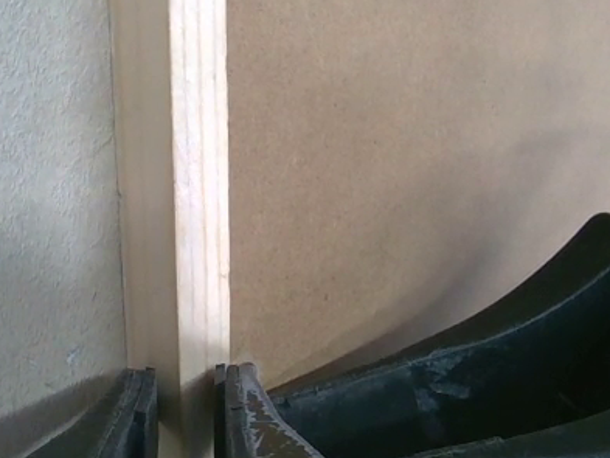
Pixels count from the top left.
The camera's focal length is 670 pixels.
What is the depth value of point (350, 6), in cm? 18 centimeters
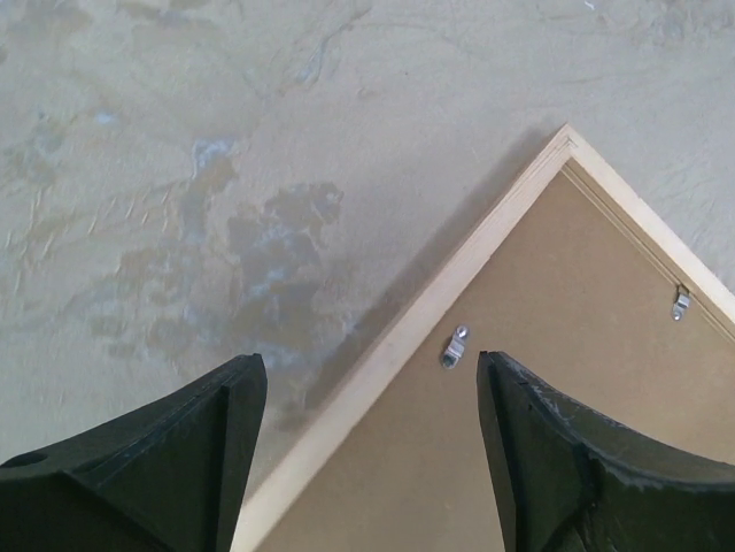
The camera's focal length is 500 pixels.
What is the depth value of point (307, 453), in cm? 21 centimeters
